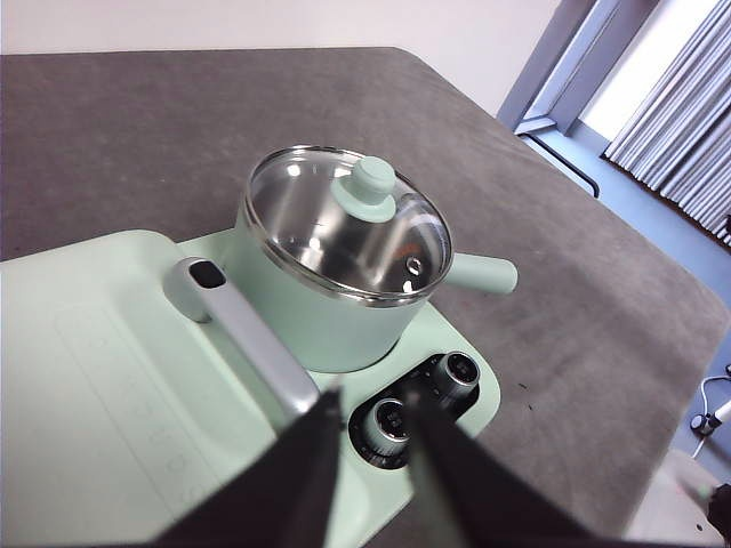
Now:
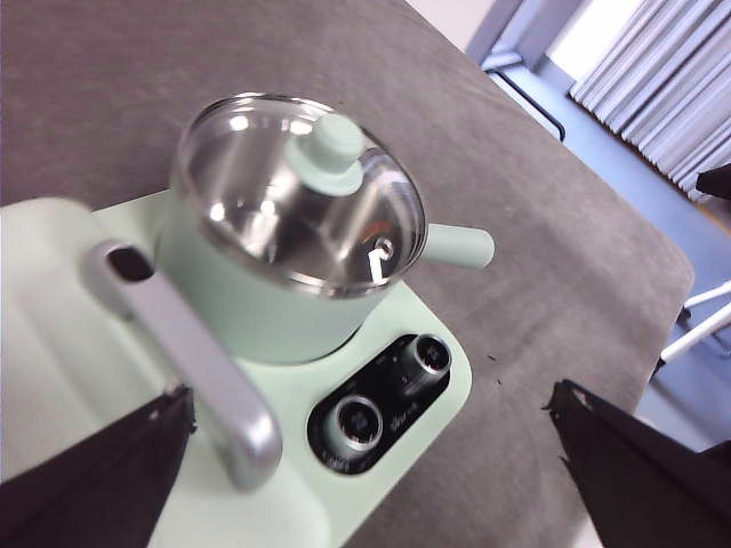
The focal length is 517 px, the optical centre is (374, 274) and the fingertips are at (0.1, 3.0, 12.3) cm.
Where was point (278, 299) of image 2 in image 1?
[326, 307]
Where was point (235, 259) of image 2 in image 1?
[291, 273]
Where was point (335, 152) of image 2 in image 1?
[372, 186]
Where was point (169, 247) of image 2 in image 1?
[234, 270]
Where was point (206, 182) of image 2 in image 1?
[266, 219]
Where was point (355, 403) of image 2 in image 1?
[391, 403]
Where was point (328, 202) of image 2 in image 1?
[365, 233]
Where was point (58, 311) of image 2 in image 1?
[149, 314]
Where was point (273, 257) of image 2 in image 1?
[321, 274]
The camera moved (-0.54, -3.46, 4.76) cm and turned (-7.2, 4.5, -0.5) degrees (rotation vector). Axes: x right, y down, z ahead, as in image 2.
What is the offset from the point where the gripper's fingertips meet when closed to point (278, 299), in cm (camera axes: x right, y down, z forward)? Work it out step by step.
Same point in image 1: (326, 307)
Lens distortion: small
With the camera's turn undone = (326, 307) rotated by (7.2, -4.5, 0.5) degrees = (285, 241)
Shift in y = 241 − 299 = -58 px
Pixels from centre = 241 − 274 = -33 px
Depth = (focal length × move down − pixels from centre × move ahead) / shift = (517 × (-3.46) − (-33) × 4.76) / (-58) = (-1788.82 − (-157.08)) / (-58) = -1631.74 / (-58) = 28.1 cm
Right of the camera = (x − centre x) × depth / focal length = (278 − 374) × 28.1 / 517 = -5.2 cm
Down from the camera = (y − centre y) × depth / focal length = (299 − 274) × 28.1 / 517 = 1.4 cm
Offset = (right, down, depth) − fingertips = (-5.2, 1.4, 28.1) − (0.1, 3.0, 12.3) = (-5.3, -1.6, 15.8) cm
Between the fingers? no
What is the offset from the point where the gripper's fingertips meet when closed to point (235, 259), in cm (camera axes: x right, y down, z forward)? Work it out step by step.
Same point in image 1: (291, 273)
Lens distortion: small
With the camera's turn undone = (291, 273) rotated by (7.2, -4.5, 0.5) degrees = (248, 206)
Shift in y = 206 − 259 = -53 px
Pixels from centre = 206 − 274 = -68 px
Depth = (focal length × move down − pixels from centre × move ahead) / shift = (517 × (-3.46) − (-68) × 4.76) / (-53) = (-1788.82 − (-323.68)) / (-53) = -1465.14 / (-53) = 27.6 cm
Right of the camera = (x − centre x) × depth / focal length = (235 − 374) × 27.6 / 517 = -7.4 cm
Down from the camera = (y − centre y) × depth / focal length = (259 − 274) × 27.6 / 517 = -0.8 cm
Offset = (right, down, depth) − fingertips = (-7.4, -0.8, 27.6) − (0.1, 3.0, 12.3) = (-7.5, -3.8, 15.3) cm
Between the fingers? no
